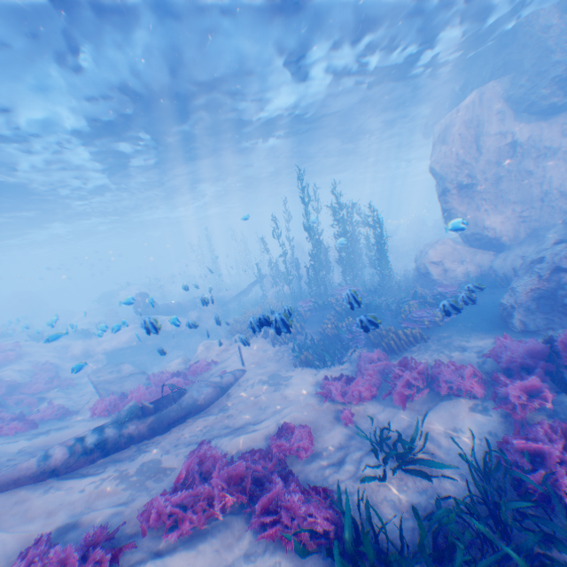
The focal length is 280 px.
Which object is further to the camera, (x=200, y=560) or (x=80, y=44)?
(x=80, y=44)

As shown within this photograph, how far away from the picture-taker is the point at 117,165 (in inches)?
795

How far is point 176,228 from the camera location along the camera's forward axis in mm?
61062

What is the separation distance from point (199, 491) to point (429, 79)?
22557 millimetres

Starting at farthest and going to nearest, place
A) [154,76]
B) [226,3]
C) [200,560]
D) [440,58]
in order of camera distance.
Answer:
[440,58]
[154,76]
[226,3]
[200,560]

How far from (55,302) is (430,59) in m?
63.6

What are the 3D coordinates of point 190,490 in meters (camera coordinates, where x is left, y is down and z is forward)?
(1.73, 3.87, 5.30)

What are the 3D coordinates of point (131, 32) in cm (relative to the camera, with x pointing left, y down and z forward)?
(502, -831, 938)

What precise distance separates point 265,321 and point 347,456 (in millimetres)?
3688

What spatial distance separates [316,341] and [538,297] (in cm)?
786

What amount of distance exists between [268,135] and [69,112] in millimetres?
12005

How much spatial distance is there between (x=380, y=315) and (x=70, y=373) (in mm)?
20051

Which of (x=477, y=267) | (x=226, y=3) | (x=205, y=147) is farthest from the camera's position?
(x=205, y=147)

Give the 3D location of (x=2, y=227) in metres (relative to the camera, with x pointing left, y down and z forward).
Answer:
(30.15, -6.03, 30.39)

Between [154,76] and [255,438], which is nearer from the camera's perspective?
[255,438]

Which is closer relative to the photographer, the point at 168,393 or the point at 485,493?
the point at 485,493

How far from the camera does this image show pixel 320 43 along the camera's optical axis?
11.9 meters

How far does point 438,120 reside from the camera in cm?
2108

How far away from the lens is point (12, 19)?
810cm

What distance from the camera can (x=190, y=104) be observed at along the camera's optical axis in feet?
47.1

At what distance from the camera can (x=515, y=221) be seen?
13.2 m

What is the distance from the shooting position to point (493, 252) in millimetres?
13633

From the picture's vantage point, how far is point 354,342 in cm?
1188
